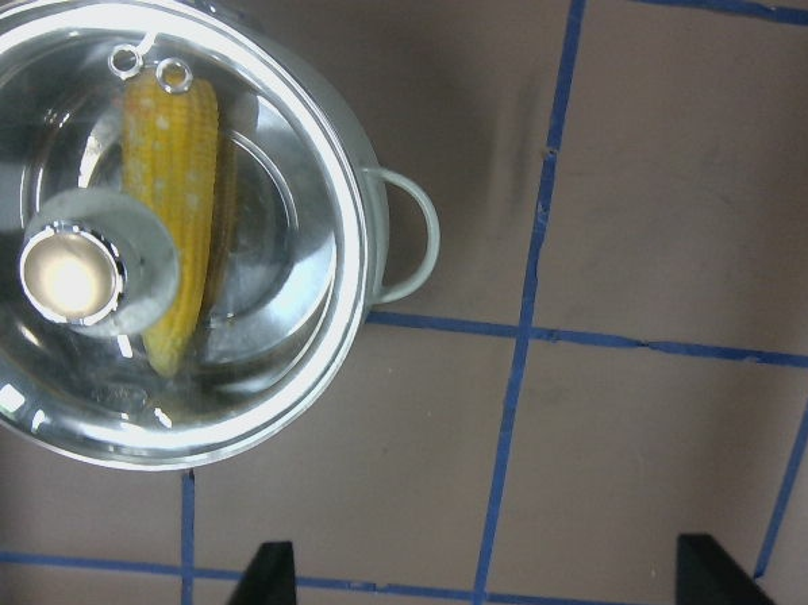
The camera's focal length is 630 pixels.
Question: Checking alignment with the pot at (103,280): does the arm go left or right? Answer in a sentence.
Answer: The side of the gripper that the pot is on is the left.

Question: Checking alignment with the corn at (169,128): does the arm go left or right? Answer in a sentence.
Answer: The side of the gripper that the corn at (169,128) is on is the left.

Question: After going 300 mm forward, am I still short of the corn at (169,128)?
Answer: Nope

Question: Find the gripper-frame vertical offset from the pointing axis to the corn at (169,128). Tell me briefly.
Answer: You'd move 141 mm up.

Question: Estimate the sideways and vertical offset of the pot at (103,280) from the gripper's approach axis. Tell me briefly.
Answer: You'd move 149 mm left and 64 mm up.

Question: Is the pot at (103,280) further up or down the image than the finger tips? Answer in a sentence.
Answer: In the image, the pot at (103,280) appears further up.

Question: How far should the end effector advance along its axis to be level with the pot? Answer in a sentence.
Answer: Projected onto the approach axis, the distance from the fingertips to the pot comes to 105 mm.

